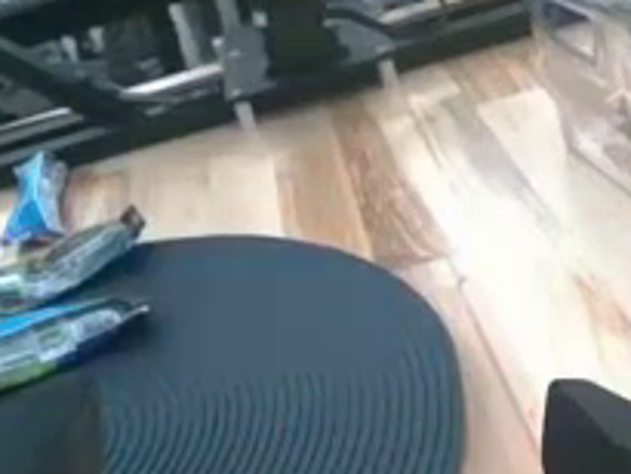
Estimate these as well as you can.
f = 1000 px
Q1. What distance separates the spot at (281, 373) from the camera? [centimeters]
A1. The depth is 42 centimeters.

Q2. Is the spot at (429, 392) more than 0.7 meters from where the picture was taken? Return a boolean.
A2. False

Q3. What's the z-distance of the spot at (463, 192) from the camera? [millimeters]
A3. That's 543 millimeters.

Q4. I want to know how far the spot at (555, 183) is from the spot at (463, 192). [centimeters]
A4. Just about 5 centimeters.

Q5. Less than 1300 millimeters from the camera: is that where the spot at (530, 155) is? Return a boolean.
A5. True

